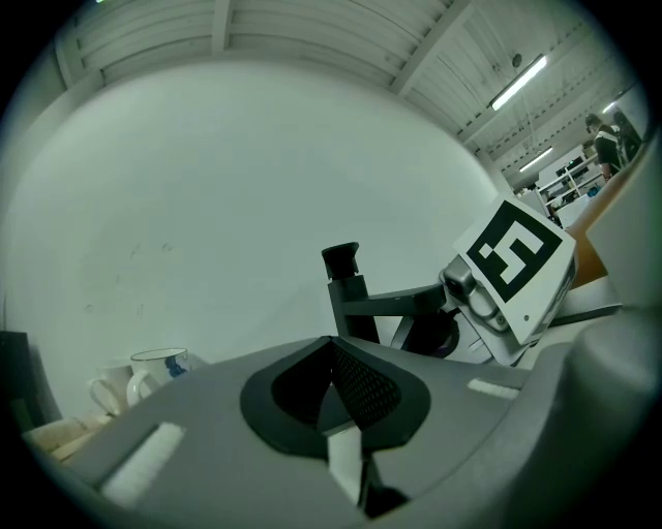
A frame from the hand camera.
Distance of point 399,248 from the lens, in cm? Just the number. 35.3
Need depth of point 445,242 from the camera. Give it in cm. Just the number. 44.5
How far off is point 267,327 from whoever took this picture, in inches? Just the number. 8.3
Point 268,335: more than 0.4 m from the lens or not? Nope
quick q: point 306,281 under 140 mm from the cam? Nope
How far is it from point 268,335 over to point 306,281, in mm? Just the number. 102
